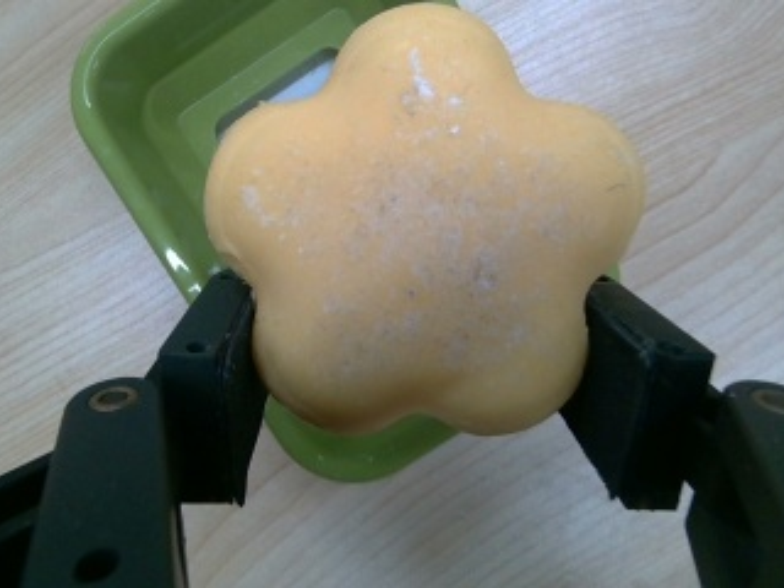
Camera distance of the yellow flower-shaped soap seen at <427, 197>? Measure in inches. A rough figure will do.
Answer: 3 inches.
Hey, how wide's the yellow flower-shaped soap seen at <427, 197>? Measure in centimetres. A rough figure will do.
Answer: 6 centimetres.
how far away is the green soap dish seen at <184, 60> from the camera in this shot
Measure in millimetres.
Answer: 148 millimetres.
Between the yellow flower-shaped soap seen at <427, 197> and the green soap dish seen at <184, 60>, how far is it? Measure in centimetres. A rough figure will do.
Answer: 11 centimetres.
